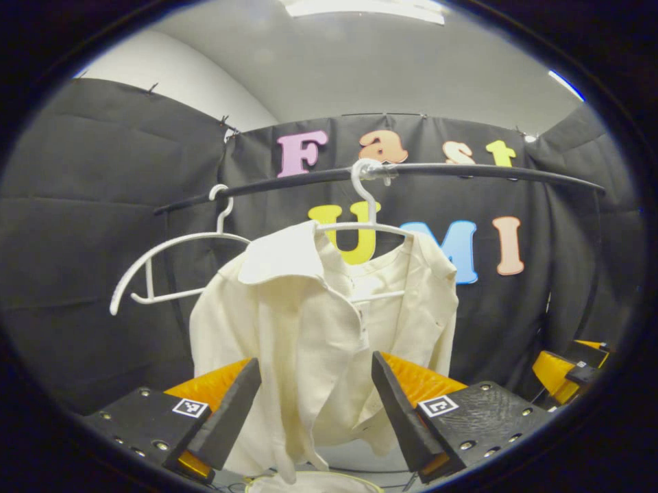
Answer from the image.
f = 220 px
> How far away from the viewer does the surface at [295, 218] sit (m)?
1.07
> At which pixel can you see the dark curved rail, and how far away, in m?
[465, 170], 0.25 m
> Depth reading at the cream shirt at [314, 329] (m)?
0.18
